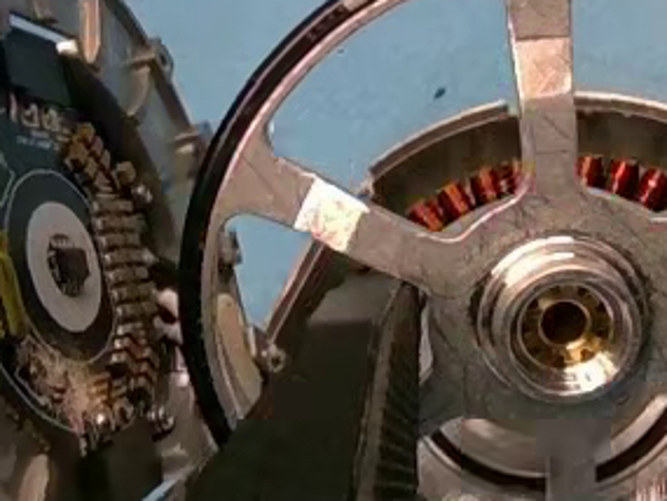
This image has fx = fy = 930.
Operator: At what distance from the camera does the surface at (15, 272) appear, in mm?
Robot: Approx. 118 mm
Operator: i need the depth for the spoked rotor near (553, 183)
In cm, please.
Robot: Approx. 9.5 cm
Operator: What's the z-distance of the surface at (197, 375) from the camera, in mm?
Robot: Approx. 106 mm
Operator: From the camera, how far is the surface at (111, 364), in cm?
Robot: Approx. 13.1 cm
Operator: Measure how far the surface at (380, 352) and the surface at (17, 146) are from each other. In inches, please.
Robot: Approx. 2.6 in
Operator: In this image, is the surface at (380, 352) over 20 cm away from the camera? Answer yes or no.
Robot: No
